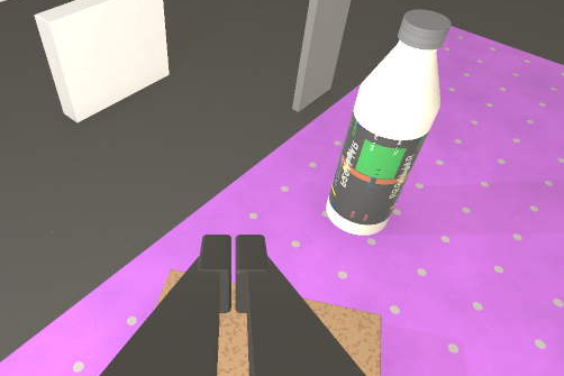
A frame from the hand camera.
How far does the bottle sit from the gripper fingertips? Measure in centimeters. Leave out the unit.
Answer: 25.8
Which gripper-frame move puts the fingers right at the spot at (21, 361)? Measure in centimeters. Leave out the unit. Positive means left and up and forward.
Answer: (15.4, -17.4, 16.4)
How much left-right adjustment before the fingers are lined up with the spot at (466, 237)? Measure in centimeters. Leave out the unit. Positive means left.
Answer: -21.8
Forward distance along the gripper's pointing direction, fingertips to the spot at (466, 237)? Measure in centimeters. Leave out the unit.
Answer: 28.5
